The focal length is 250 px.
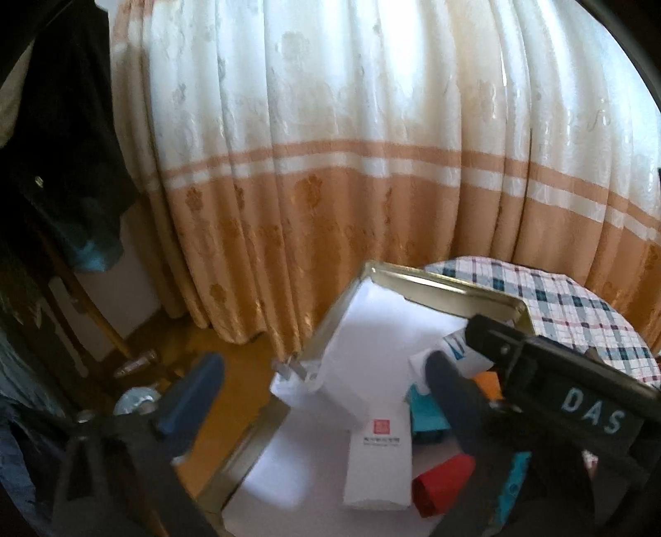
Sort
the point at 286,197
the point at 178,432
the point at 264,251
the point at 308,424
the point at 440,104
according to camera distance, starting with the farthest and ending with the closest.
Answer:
1. the point at 264,251
2. the point at 286,197
3. the point at 440,104
4. the point at 308,424
5. the point at 178,432

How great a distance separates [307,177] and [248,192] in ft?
0.531

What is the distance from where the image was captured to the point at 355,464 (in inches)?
4.77

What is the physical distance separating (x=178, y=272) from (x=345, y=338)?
2.898 feet

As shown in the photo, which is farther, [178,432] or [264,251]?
[264,251]

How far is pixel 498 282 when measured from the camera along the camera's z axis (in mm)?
313

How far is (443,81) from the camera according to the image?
281 millimetres

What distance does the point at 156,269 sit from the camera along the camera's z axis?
944mm

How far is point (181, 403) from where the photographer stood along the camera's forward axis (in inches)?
2.67

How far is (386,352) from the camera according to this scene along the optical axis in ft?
0.738

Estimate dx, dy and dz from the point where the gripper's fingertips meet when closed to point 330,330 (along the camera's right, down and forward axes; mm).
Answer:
(7, 8, 97)

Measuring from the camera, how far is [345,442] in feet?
0.511

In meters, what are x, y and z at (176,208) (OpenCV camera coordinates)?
(-0.478, -0.241, 0.698)

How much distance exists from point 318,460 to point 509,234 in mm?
467

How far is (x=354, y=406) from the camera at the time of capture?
0.455 ft

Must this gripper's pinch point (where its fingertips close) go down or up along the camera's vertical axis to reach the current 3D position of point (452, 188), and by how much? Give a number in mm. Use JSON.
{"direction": "up", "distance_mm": 201}

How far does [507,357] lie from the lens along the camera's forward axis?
8.2cm

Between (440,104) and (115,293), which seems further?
(115,293)

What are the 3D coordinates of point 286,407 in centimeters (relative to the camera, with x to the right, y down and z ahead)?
(-2.7, 9.1, 16.9)

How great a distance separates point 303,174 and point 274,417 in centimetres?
48.1

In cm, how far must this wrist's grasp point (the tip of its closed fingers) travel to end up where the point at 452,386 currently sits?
7.0

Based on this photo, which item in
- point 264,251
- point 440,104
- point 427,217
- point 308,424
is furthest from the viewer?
point 264,251

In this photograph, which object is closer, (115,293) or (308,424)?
(308,424)

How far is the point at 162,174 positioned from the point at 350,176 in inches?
23.73

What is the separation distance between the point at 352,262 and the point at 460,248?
283mm

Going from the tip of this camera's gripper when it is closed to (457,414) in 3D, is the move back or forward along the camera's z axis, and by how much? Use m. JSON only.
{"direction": "back", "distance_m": 0.058}

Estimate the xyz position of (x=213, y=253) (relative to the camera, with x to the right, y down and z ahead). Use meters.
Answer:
(-0.357, -0.096, 0.767)
